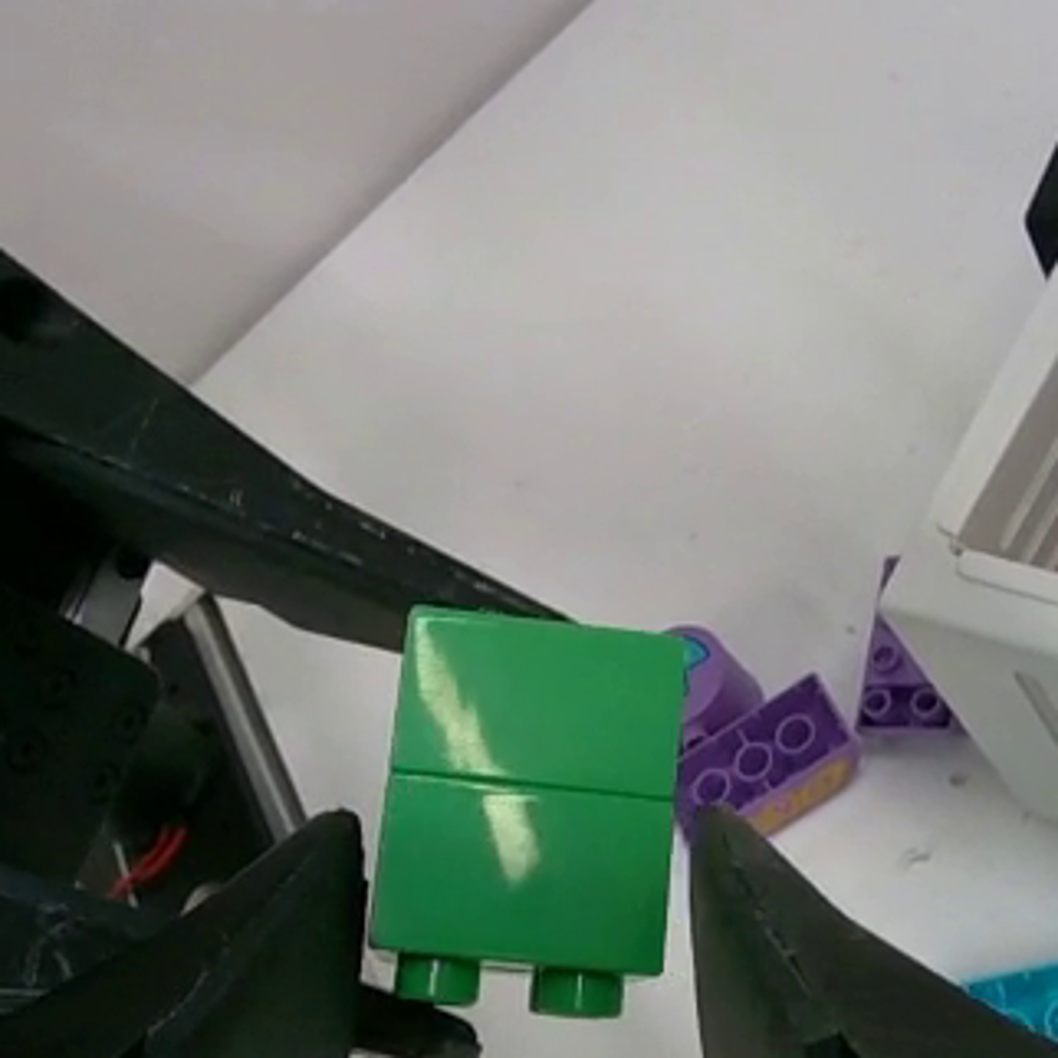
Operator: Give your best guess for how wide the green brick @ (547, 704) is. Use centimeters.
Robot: I'd estimate 1.9 cm.
